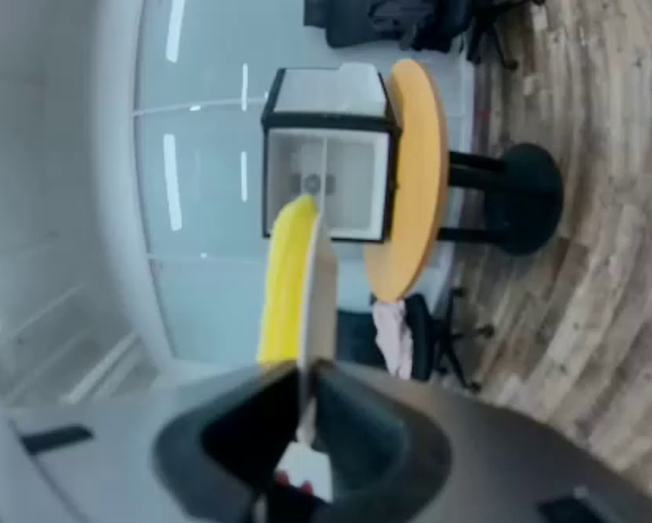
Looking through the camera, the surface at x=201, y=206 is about 57.5 inches away.
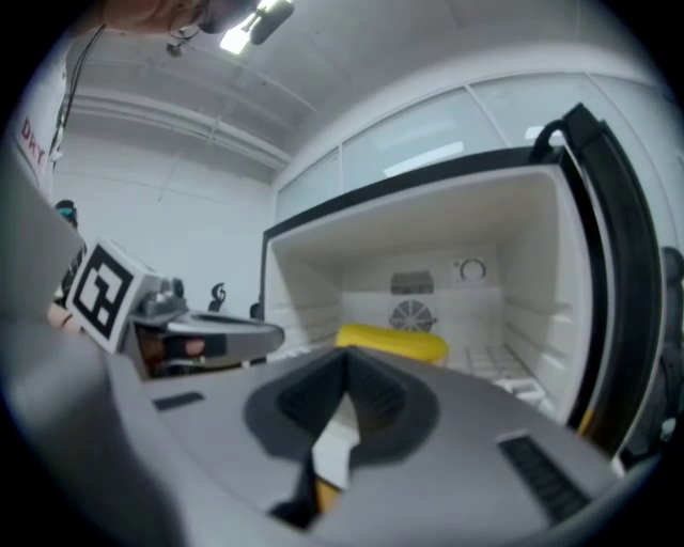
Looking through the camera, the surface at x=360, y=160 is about 41.0 inches away.
